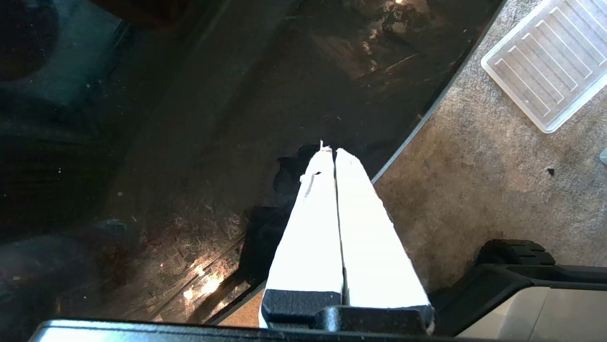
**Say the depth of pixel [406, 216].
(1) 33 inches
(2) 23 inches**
2

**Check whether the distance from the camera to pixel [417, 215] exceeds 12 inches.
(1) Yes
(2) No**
1

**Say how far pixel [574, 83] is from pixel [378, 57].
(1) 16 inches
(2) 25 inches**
2

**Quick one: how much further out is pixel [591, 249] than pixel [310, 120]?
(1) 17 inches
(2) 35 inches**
1

